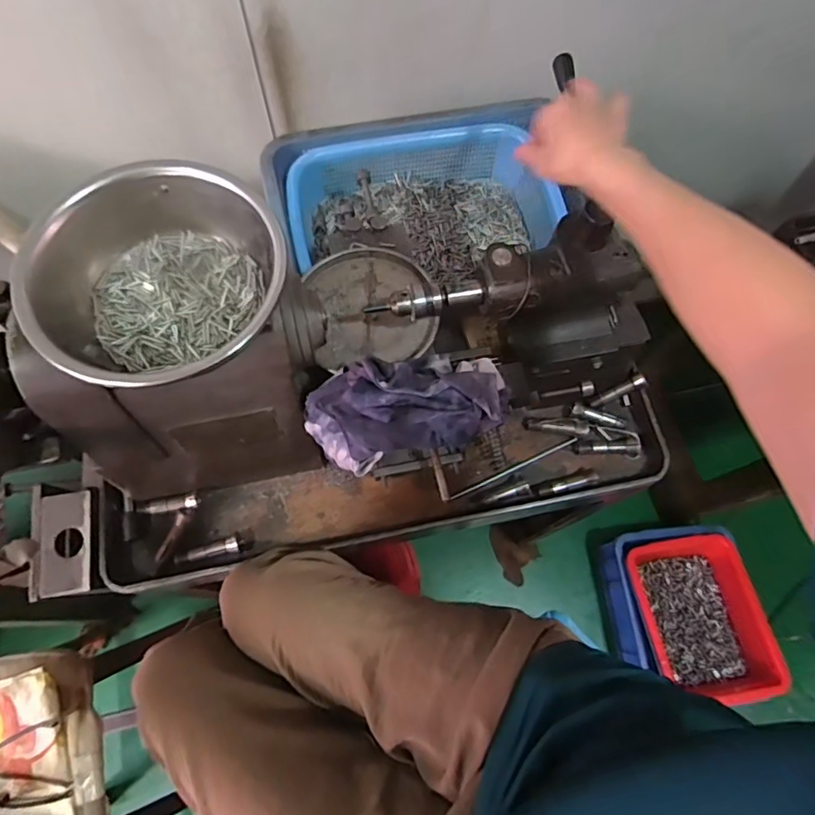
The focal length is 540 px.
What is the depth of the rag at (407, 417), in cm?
47.4
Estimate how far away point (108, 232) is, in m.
0.37
